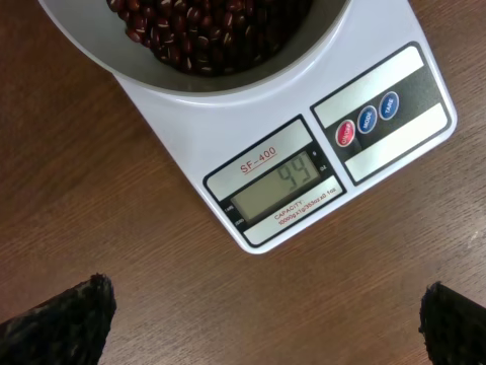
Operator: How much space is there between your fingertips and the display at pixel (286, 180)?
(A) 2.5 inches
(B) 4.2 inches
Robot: B
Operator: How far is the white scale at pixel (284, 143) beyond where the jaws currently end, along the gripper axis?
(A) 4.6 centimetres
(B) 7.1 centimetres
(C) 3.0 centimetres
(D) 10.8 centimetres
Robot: D
